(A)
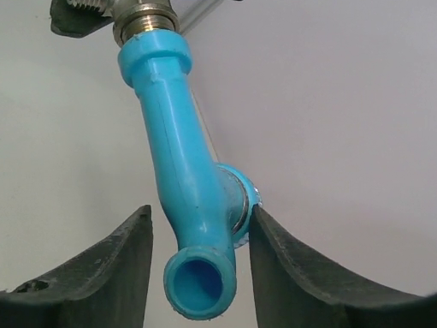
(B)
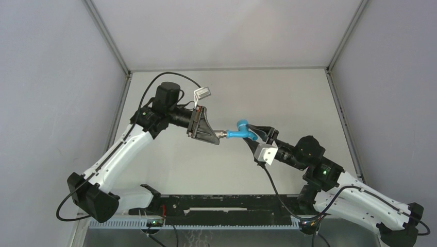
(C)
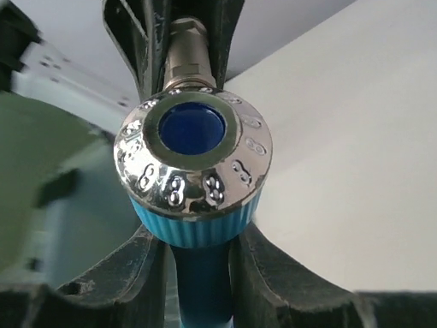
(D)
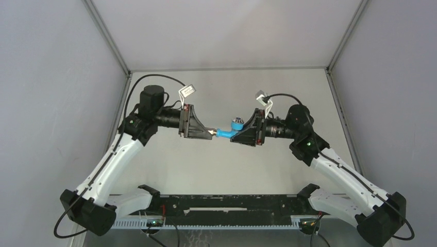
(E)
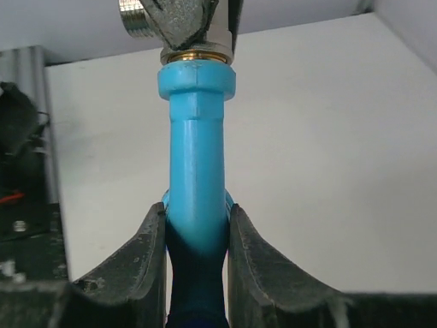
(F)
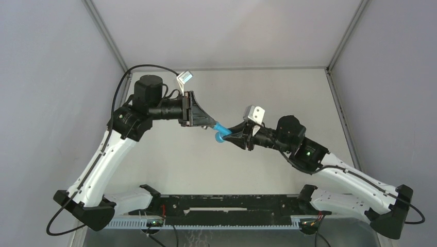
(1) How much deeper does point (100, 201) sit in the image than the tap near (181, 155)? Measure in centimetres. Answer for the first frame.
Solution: 39.2 cm.
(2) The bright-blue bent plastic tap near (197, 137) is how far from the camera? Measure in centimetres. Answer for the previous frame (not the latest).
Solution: 12.1 cm.
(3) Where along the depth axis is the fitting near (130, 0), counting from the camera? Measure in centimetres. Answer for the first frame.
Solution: 13.5 cm.
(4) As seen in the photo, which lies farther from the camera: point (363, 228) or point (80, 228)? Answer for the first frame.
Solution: Point (363, 228).
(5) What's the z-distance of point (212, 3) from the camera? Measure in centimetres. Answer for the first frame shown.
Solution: 92.0 cm.
